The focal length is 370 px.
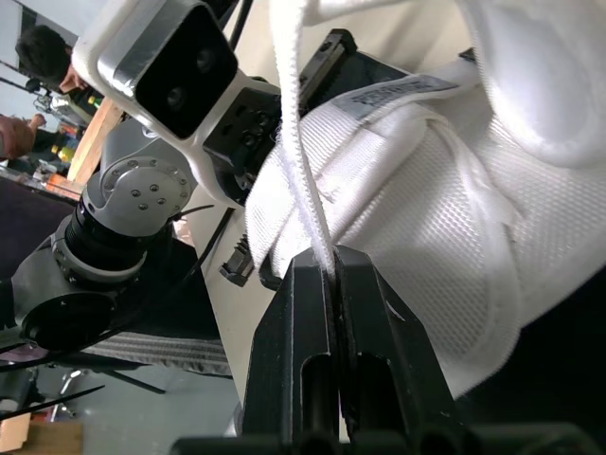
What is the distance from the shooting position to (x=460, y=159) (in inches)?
4.10

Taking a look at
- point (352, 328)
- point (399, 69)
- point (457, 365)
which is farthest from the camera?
point (399, 69)

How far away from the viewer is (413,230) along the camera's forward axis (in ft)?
0.350

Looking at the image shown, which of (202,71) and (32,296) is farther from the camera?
(32,296)

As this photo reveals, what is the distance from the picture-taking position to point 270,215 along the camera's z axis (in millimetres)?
126

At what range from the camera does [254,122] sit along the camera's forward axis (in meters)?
0.155

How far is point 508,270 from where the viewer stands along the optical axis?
0.299 feet

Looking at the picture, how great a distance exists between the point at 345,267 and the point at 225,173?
10.9cm

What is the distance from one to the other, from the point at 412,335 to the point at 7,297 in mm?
278

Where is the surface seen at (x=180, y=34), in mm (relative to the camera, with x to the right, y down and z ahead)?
(-41, -64, 118)

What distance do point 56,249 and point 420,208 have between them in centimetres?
24.2

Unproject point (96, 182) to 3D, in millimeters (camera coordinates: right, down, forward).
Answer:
(-133, -30, 229)

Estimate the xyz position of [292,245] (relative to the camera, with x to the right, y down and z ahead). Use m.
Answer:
(-0.004, 0.005, 0.119)

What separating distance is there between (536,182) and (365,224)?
0.047 meters

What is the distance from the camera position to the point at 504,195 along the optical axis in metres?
0.099

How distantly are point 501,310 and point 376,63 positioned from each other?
0.151 meters

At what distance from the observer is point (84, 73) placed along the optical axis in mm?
119

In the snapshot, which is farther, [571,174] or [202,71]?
[202,71]

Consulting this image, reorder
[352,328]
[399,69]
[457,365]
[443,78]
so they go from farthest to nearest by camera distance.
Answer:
[399,69] > [443,78] > [457,365] > [352,328]

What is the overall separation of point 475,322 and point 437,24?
0.161 meters

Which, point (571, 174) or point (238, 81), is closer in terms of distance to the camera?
point (571, 174)

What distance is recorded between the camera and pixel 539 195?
9.5cm

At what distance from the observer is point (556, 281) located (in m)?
0.091
